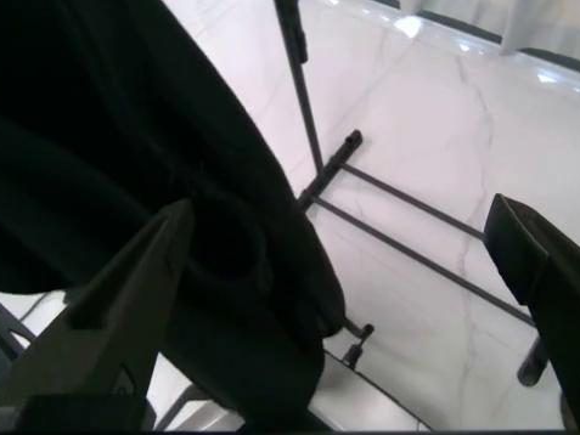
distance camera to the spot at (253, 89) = 1457 mm
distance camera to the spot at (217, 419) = 721 mm
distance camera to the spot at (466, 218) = 1068 mm
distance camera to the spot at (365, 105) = 1323 mm
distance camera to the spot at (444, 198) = 1108 mm
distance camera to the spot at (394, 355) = 943 mm
